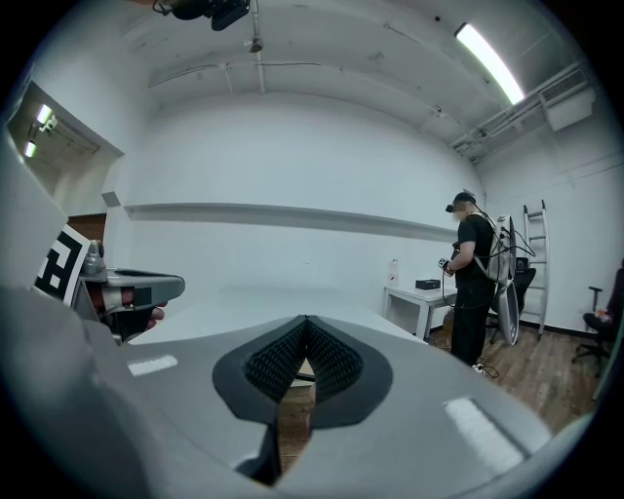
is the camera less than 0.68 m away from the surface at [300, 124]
no
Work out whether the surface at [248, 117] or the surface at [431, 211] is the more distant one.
the surface at [431, 211]
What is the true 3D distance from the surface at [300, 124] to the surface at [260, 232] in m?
roughly 1.24 m
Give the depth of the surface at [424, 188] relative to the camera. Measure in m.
roughly 1.48 m
